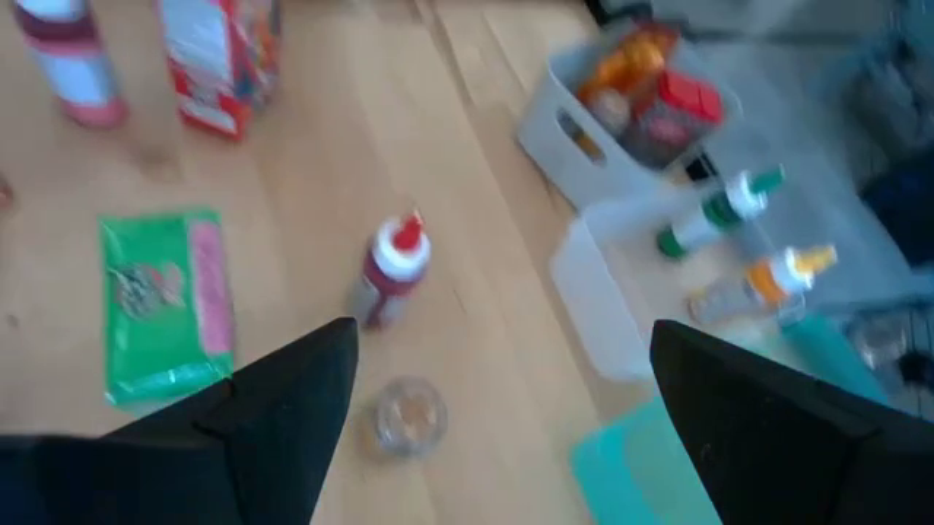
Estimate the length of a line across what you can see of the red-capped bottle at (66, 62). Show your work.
Physical span ≈ 3.5 cm
Endpoints: (45, 71), (103, 48)
Span in pixels = sqrt((103 - 45)^2 + (71 - 48)^2) = 62 px
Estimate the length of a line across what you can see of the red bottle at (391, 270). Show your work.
Physical span ≈ 3.1 cm
Endpoints: (365, 261), (420, 281)
Span in pixels = sqrt((420 - 365)^2 + (281 - 261)^2) = 59 px
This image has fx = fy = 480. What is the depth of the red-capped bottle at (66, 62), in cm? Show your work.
Distance from the camera = focal length * physical span / span in pixels = 480 * 3.5 / 62 = 27.1 cm
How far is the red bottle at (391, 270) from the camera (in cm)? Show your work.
Distance from the camera = focal length * physical span / span in pixels = 480 * 3.1 / 59 = 25.2 cm
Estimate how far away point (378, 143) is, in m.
0.389
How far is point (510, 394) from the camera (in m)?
0.334
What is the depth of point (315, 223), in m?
0.338
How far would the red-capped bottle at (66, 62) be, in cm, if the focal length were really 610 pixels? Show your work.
Distance from the camera = focal length * physical span / span in pixels = 610 * 3.5 / 62 = 34.4 cm
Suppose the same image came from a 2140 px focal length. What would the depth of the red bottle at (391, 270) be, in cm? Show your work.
Distance from the camera = focal length * physical span / span in pixels = 2140 * 3.1 / 59 = 112.4 cm
